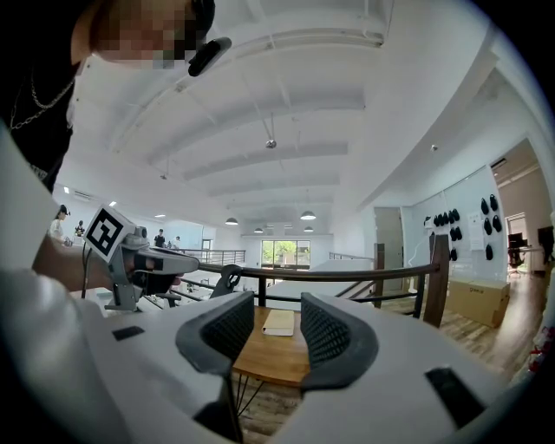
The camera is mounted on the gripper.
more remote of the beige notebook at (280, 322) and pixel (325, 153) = pixel (325, 153)
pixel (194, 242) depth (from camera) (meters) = 5.41
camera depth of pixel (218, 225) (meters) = 5.79
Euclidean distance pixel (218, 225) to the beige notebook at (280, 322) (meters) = 5.91
